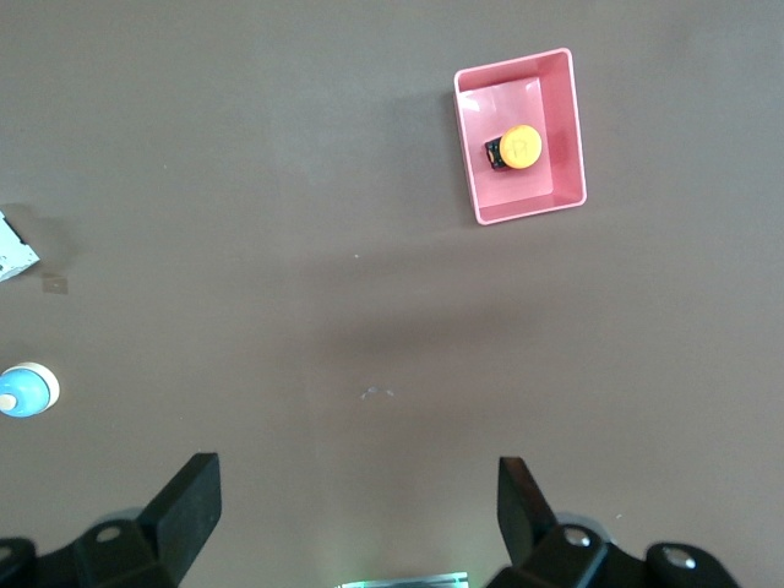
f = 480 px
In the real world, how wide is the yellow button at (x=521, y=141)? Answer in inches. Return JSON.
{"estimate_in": 1.5}
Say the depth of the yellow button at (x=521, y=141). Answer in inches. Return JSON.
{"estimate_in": 17.3}
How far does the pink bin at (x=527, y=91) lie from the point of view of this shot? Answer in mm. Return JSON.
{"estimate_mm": 501}
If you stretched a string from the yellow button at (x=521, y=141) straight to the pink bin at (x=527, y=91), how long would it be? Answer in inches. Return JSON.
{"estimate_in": 3.9}
